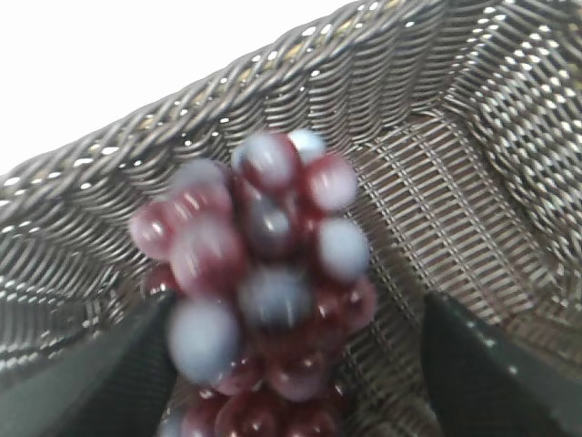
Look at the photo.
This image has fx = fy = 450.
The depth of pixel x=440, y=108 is 0.30 m.
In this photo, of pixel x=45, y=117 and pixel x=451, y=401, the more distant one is pixel x=45, y=117.
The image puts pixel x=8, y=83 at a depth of 0.28 m.
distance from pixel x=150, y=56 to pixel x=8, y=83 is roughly 0.09 m
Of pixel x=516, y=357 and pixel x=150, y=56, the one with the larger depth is pixel x=150, y=56.
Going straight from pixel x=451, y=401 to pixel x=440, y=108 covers 0.23 m.
